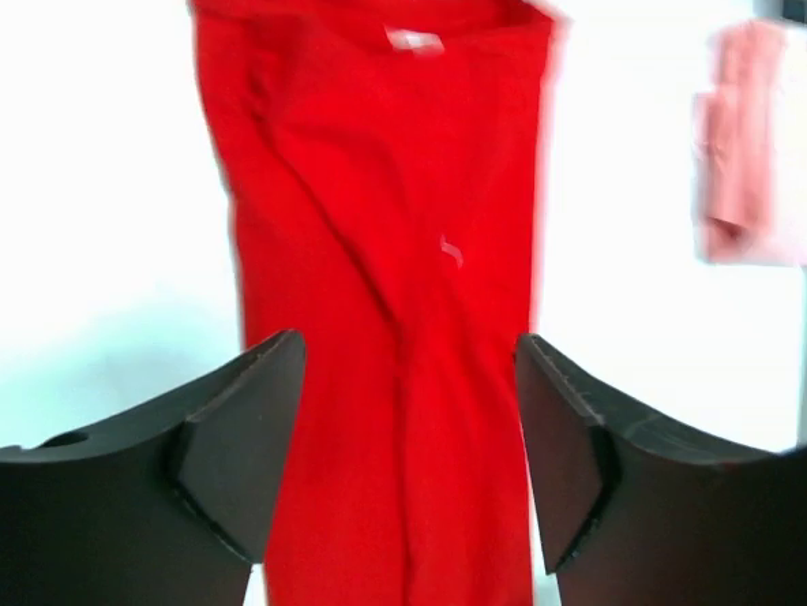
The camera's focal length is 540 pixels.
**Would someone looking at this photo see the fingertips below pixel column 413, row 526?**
no

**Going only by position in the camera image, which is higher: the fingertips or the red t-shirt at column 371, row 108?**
the red t-shirt at column 371, row 108

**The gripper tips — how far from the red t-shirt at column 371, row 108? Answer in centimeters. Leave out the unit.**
22.4

